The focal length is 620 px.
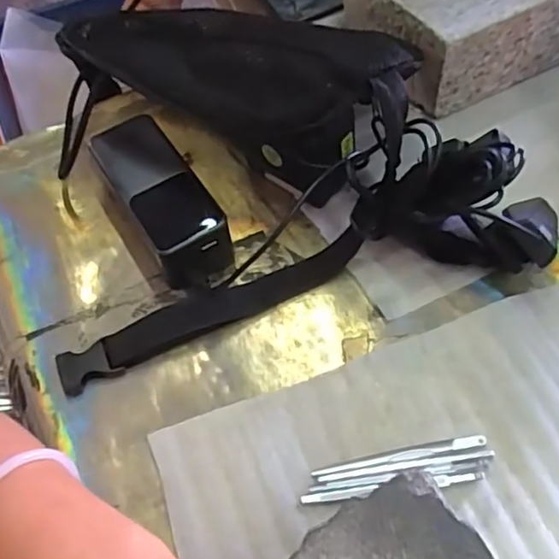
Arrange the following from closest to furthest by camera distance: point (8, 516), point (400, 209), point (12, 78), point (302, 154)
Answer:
point (8, 516) → point (400, 209) → point (302, 154) → point (12, 78)

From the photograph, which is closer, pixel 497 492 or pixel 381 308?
pixel 497 492

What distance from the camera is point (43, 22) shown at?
1022 millimetres

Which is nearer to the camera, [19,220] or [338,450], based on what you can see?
[338,450]

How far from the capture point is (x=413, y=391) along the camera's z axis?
39.3 cm

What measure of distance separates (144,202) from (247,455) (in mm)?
185

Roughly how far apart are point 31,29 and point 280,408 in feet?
2.904

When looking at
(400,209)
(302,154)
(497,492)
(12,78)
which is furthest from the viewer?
(12,78)

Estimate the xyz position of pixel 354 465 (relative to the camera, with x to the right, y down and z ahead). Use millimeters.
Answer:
(44, 110, 369)

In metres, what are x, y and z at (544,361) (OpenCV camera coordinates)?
(0.166, 0.052, 0.390)

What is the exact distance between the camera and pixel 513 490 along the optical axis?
0.354 m

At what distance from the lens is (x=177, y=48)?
1.552 feet

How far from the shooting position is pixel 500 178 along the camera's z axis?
372mm

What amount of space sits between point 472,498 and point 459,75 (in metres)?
0.316

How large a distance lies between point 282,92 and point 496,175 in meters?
0.149

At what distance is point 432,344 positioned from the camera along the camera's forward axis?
40.8 centimetres

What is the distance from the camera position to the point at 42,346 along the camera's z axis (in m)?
0.425

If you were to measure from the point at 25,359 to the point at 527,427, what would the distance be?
0.326 meters

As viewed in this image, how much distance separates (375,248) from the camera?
0.450m

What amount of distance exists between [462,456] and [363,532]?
9.6cm

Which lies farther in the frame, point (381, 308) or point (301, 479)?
point (381, 308)

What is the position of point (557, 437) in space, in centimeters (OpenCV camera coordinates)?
(16.4, 9.3, 36.8)

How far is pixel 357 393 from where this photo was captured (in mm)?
396
